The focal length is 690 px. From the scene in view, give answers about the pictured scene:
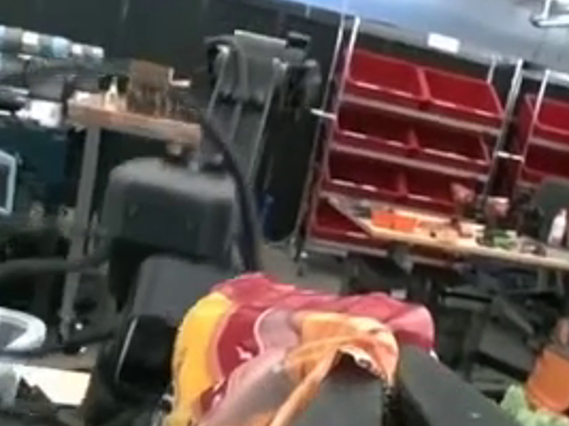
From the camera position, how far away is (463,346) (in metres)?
3.192

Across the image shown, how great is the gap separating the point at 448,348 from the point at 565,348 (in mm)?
581

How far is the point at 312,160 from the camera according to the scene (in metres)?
4.726

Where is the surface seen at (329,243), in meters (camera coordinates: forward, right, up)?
(4.582, 0.300, -0.211)

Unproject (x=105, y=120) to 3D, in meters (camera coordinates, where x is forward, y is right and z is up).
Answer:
(2.674, -0.679, 0.349)

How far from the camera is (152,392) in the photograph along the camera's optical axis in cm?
26.3

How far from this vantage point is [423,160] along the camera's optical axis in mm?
4587

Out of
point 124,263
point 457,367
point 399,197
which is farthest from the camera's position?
point 399,197

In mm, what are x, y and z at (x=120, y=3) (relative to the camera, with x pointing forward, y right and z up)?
(4705, -1086, 1387)

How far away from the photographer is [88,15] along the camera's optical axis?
15.416 ft

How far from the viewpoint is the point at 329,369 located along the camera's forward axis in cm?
9.4

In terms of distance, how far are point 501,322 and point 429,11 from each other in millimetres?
2417

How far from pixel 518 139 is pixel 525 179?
28.0 cm

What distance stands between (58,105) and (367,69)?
2.395m

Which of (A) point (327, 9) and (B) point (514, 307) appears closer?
(B) point (514, 307)

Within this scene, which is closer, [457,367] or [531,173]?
[457,367]

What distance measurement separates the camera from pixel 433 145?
15.346ft

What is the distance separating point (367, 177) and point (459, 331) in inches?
66.76

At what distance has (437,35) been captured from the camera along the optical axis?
5.042 m

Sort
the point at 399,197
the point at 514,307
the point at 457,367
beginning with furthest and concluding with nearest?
the point at 399,197
the point at 514,307
the point at 457,367

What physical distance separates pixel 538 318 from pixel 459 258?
0.745m

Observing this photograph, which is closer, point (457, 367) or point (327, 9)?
point (457, 367)

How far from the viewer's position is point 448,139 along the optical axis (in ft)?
15.334
